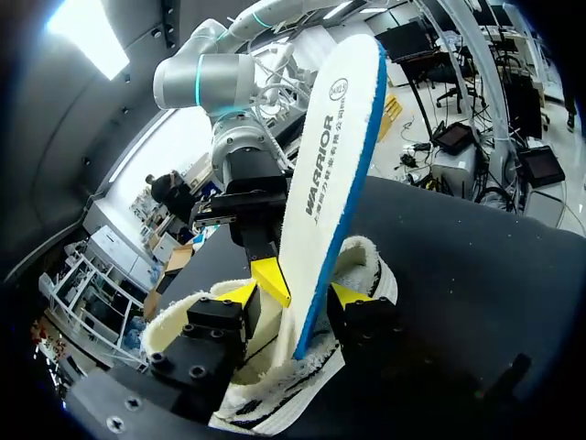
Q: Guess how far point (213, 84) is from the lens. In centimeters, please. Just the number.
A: 19.5
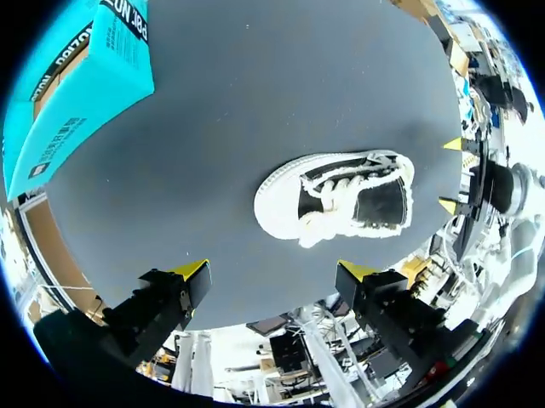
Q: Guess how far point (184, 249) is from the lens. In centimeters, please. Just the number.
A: 24.9
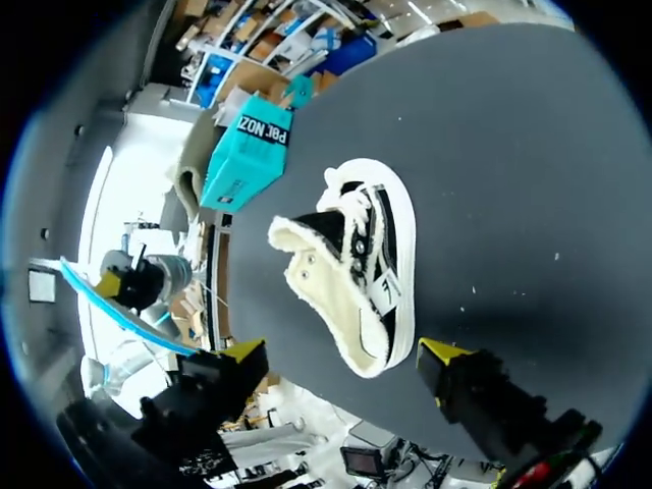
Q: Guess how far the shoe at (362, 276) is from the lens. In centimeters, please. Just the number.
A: 18.2
